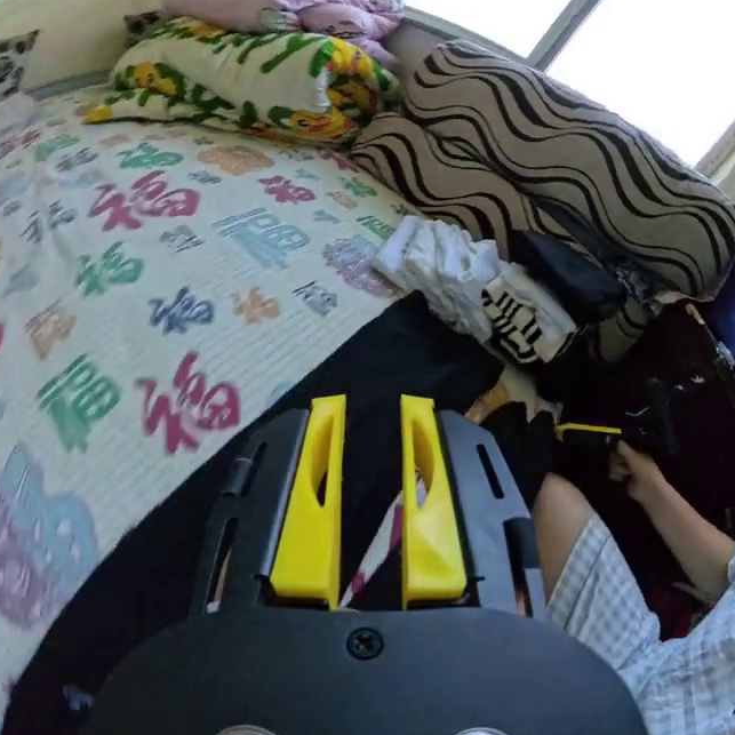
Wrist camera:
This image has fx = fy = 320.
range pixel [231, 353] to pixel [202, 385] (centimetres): 6.5
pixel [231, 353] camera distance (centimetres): 43.4
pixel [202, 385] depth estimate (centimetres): 39.1
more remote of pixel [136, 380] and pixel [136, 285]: pixel [136, 285]
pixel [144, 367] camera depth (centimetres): 37.0
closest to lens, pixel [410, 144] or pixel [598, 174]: pixel [598, 174]
